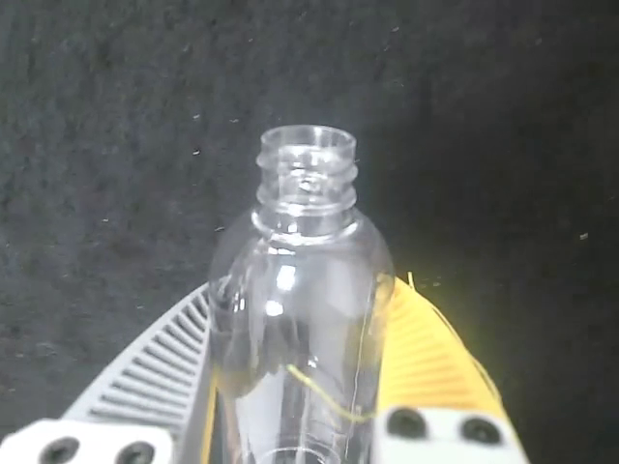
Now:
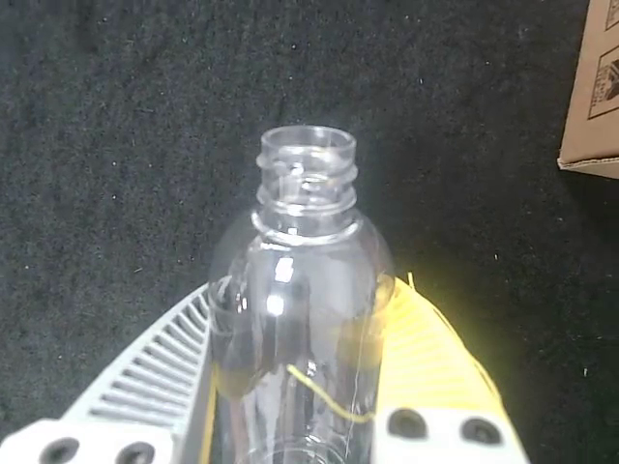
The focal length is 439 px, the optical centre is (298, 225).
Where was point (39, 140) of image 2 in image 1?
[112, 86]
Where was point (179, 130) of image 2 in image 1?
[266, 82]
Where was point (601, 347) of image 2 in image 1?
out of view
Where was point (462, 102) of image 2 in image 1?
[581, 65]
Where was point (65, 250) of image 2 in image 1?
[144, 205]
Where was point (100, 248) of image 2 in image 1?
[181, 204]
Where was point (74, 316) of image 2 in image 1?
[156, 269]
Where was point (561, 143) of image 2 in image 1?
out of view
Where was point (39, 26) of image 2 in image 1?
out of view
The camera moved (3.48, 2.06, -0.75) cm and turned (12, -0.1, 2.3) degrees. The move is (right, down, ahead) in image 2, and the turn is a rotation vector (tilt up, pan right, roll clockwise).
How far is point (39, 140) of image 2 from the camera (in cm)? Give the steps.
In image 1: (112, 86)
Lens distortion: small
Corrected for the turn = (112, 86) rotated by (-12, 0.1, -2.3) degrees = (117, 189)
Parallax in x = 117 − 39 = 78 px
Pixels from centre = 117 − 298 = -181 px
Depth = (focal length × move right − pixels from centre × move ahead) / parallax = (439 × 3.48 − (-181) × (-0.75)) / 78 = (1527.72 − 135.75) / 78 = 1391.97 / 78 = 17.8 cm
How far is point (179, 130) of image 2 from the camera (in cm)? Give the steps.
In image 1: (266, 82)
Lens distortion: small
Corrected for the turn = (266, 82) rotated by (-12, 0.1, -2.3) degrees = (264, 180)
Parallax in x = 264 − 179 = 85 px
Pixels from centre = 264 − 298 = -34 px
Depth = (focal length × move right − pixels from centre × move ahead) / parallax = (439 × 3.48 − (-34) × (-0.75)) / 85 = (1527.72 − 25.5) / 85 = 1502.22 / 85 = 17.7 cm
